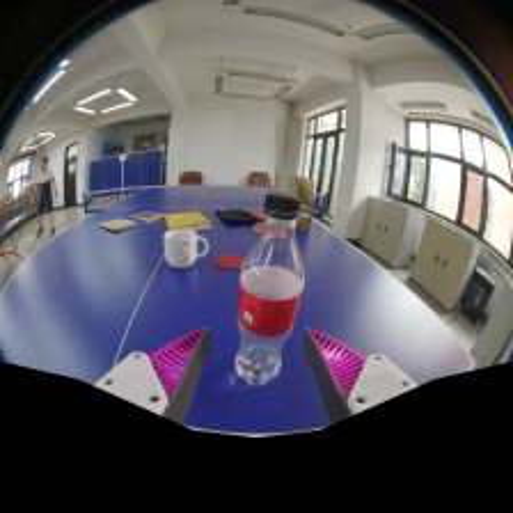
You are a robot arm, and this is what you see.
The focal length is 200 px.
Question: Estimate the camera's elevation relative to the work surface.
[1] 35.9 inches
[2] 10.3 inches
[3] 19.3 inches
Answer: [2]

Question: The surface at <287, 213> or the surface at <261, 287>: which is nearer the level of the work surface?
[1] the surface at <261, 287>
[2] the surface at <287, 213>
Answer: [1]

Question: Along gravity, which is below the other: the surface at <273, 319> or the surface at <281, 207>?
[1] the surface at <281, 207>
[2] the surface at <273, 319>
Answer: [2]

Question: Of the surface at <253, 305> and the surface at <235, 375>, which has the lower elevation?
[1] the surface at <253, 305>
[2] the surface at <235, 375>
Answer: [2]

